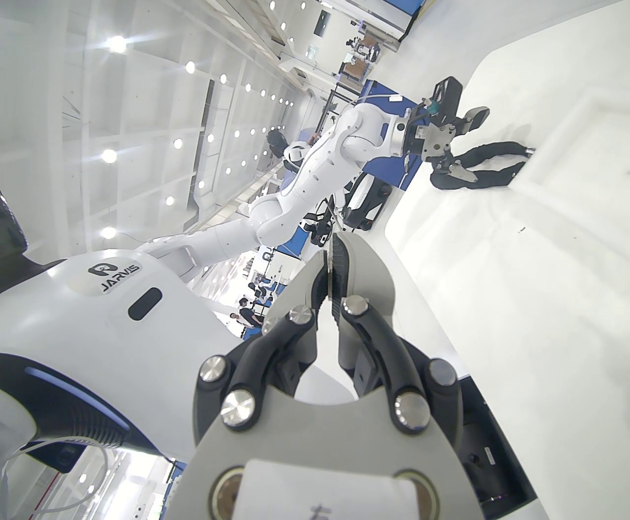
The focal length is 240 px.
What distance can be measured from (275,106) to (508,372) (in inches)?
283.10

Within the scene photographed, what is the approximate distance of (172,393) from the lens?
306 millimetres

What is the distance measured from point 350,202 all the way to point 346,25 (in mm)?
5730

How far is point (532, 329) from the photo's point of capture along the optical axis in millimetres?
273

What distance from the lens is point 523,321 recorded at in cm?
28.7

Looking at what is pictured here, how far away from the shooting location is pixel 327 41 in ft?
17.628

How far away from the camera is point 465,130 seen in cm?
43.0

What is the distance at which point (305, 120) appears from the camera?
612.9cm

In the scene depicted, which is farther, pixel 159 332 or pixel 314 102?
pixel 314 102

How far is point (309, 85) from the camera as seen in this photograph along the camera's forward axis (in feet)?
19.346

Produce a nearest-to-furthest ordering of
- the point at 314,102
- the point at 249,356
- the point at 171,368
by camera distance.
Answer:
the point at 249,356 → the point at 171,368 → the point at 314,102

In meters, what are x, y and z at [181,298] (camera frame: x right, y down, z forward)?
(-0.237, 0.081, 0.414)

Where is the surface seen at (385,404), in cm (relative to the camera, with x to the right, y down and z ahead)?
(1.9, 4.0, 6.1)

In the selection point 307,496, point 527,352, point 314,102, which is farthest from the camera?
point 314,102

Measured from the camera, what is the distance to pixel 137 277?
36.9cm

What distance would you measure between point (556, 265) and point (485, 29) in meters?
2.778

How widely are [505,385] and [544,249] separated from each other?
184mm

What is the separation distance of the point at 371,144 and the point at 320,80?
6.674 meters

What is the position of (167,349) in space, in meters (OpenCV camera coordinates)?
(-0.213, 0.139, 0.333)

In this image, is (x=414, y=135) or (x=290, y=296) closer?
(x=290, y=296)

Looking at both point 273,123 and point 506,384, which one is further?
point 273,123

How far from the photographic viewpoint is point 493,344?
1.011 ft

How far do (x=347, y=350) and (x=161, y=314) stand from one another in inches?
14.77
